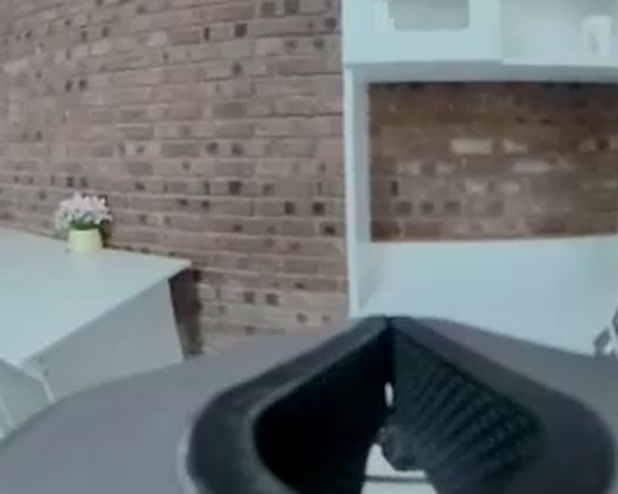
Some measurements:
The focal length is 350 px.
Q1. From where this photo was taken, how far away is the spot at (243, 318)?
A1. I'd say 121.2 cm.

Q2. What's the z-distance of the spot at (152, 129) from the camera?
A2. The spot at (152, 129) sits about 109.0 cm away.

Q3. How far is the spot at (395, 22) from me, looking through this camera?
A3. 53.7 cm from the camera.

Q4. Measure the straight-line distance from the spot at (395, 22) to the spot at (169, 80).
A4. I get 79.0 cm.

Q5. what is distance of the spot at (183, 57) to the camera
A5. It's 98.6 cm away.

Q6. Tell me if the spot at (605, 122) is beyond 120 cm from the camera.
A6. No.

